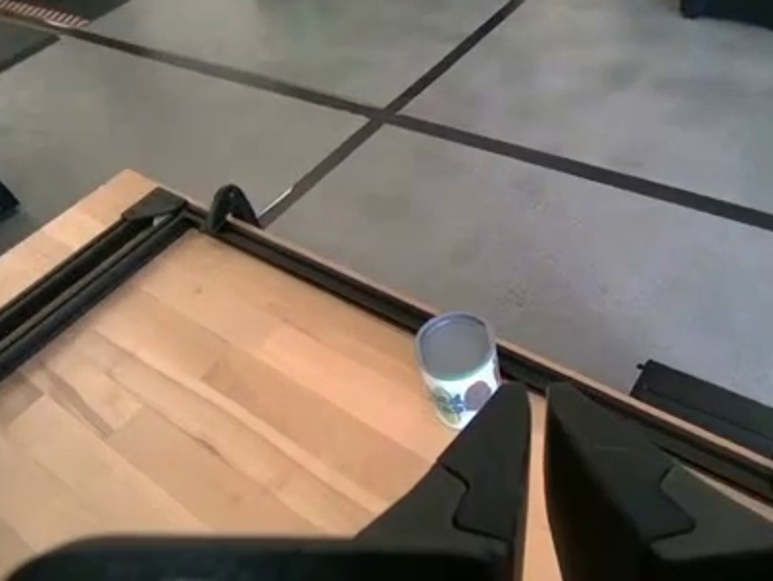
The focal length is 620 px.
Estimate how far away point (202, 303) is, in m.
0.675
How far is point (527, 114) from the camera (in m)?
2.324
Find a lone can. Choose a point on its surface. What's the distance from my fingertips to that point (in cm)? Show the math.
Where the fingertips would meet: at (535, 417), depth ≈ 10.9 cm
Lone can: at (458, 370), depth ≈ 48.4 cm
Ahead = object depth − fingertip depth = 48.4 − 10.9 = 37.5 cm
Right of the fingertips ≈ -2.3 cm
Down from the fingertips ≈ 2.7 cm
Straight-line distance = √(ahead² + right² + down²) = √(37.5² + (-2.3)² + 2.7²) = 37.7 cm
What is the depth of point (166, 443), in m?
0.566
